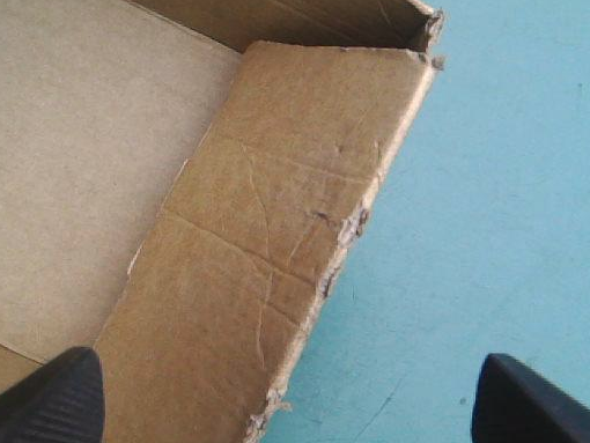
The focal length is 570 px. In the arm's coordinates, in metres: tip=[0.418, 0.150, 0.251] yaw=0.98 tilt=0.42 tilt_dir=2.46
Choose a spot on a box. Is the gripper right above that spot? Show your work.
Box: pixel (152, 165)
Where the gripper would land: (282, 364)
Error right in the picture ~ -0.061 m
Error up in the picture ~ 0.076 m
Picture right, in the arm's axes = (cos(yaw), sin(yaw)) = (cos(0.98), sin(0.98)) = (0.557, 0.830)
Picture up, in the arm's axes = (-sin(yaw), cos(yaw)) = (-0.830, 0.557)
Move = error right * picture right + error up * picture up = -0.061 * (0.557, 0.830) + 0.076 * (-0.830, 0.557) = (-0.097, -0.008) m
New position = tip + move = (0.418, 0.150) + (-0.097, -0.008) = (0.321, 0.142) m
Distance to move = sqrt((-0.097)**2 + (-0.008)**2) = 0.097 m
Lined up (within 0.02 m)? 0.097 >= 0.02, so no
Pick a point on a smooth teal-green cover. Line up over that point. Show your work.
Smooth teal-green cover: pixel (507, 241)
Where the gripper would land: (282, 364)
Error right in the picture ~ 0.122 m
Error up in the picture ~ 0.044 m
Picture right, in the arm's axes = (cos(yaw), sin(yaw)) = (cos(0.98), sin(0.98)) = (0.557, 0.830)
Picture up, in the arm's axes = (-sin(yaw), cos(yaw)) = (-0.830, 0.557)
Move = error right * picture right + error up * picture up = 0.122 * (0.557, 0.830) + 0.044 * (-0.830, 0.557) = (0.031, 0.126) m
New position = tip + move = (0.418, 0.150) + (0.031, 0.126) = (0.449, 0.276) m
Distance to move = sqrt(0.031**2 + 0.126**2) = 0.130 m
Lined up before moving (within 0.02 m)? 0.130 >= 0.02, so no
